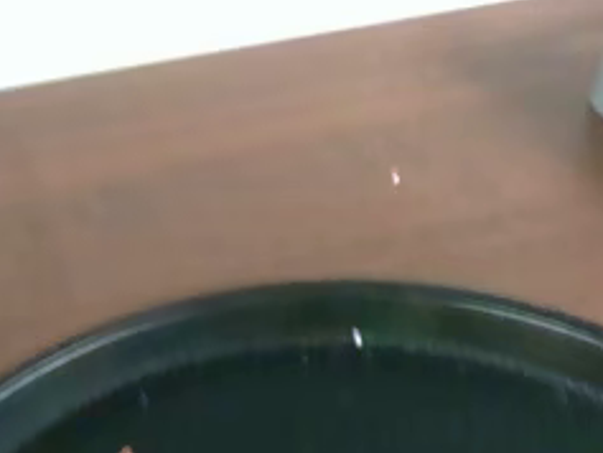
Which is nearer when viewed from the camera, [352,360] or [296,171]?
[352,360]

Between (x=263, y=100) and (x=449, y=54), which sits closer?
(x=263, y=100)

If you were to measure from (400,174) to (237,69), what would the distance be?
0.549 ft

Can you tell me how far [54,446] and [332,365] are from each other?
11.6 centimetres

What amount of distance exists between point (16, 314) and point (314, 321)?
0.14 m

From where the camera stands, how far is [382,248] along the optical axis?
1.362 ft

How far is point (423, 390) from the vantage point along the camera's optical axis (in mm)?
330

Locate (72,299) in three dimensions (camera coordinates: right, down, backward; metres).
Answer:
(-0.109, 0.034, -0.382)

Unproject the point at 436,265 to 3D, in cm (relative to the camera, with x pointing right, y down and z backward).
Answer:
(6.3, 2.0, -40.4)

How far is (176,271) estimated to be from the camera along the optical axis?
399 millimetres

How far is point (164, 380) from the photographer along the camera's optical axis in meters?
0.33

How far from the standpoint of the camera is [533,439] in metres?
0.31

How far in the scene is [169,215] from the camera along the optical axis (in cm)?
43.8

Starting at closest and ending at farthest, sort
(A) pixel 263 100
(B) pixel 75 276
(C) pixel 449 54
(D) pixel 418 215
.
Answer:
(B) pixel 75 276
(D) pixel 418 215
(A) pixel 263 100
(C) pixel 449 54

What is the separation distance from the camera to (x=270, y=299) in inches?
13.91

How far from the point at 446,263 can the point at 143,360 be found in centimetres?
15.5

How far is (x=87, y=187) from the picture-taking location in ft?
1.51

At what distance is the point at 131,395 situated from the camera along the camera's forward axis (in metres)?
0.32

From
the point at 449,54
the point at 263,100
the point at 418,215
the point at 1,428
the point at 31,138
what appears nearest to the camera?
the point at 1,428

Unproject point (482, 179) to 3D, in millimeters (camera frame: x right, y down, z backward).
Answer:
(96, -24, -465)

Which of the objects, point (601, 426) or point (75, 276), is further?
point (75, 276)

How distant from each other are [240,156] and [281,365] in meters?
0.18

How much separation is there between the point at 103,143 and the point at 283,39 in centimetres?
18.6
